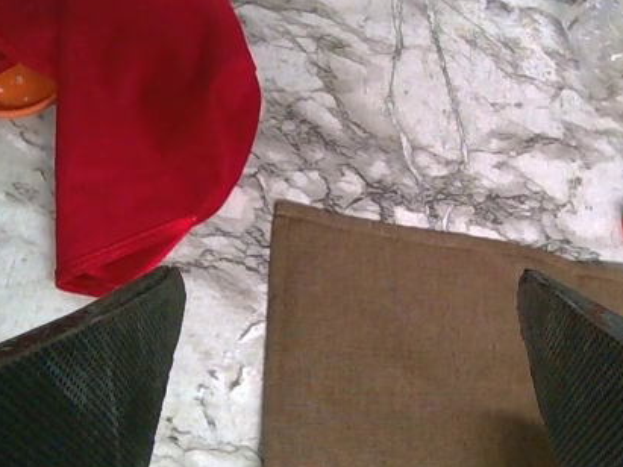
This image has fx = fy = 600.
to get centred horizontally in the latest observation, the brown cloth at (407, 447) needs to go left.
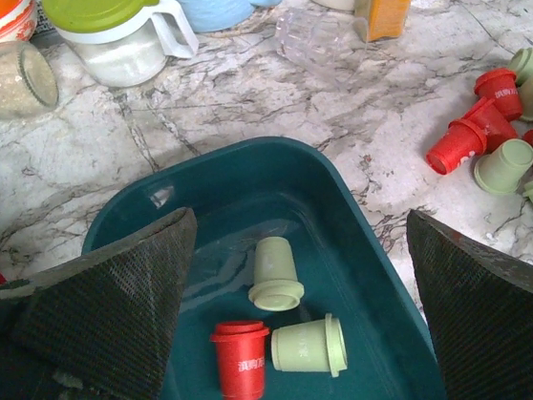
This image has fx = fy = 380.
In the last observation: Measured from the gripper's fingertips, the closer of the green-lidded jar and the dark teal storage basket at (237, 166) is the dark teal storage basket.
